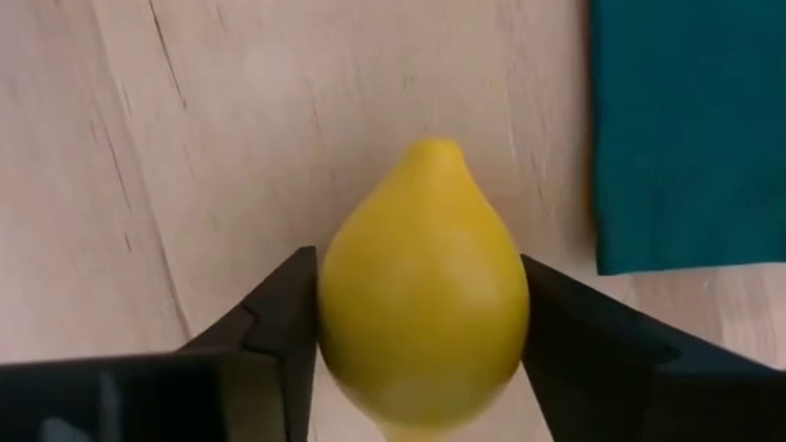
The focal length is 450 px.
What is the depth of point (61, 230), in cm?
11.6
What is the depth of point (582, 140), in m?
0.111
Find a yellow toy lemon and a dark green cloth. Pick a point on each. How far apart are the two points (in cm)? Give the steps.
Yellow toy lemon: at (423, 297), depth ≈ 8.0 cm
Dark green cloth: at (706, 6), depth ≈ 10.4 cm
Offset in the image plane ≈ 9.2 cm
Depth offset = 10.4 − 8.0 = 2.4 cm
Total distance = √(offset in the image plane² + depth offset²) = √(9.2² + 2.4²) = 9.5 cm
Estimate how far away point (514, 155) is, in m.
0.112
